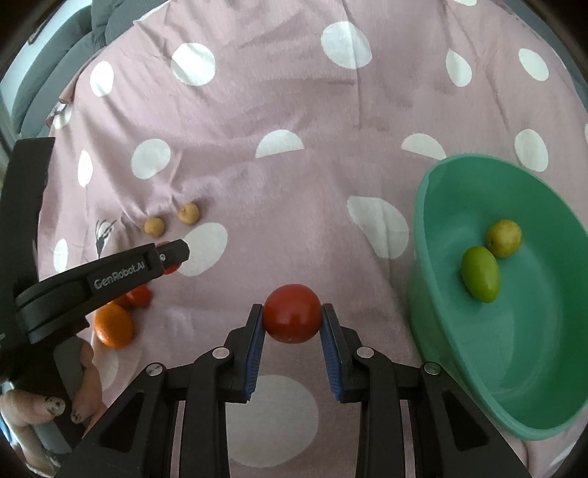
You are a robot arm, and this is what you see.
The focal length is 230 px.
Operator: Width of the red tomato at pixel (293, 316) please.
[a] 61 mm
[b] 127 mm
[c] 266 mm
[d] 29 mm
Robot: d
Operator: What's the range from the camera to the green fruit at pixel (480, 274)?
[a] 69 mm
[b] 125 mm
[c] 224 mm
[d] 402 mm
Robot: b
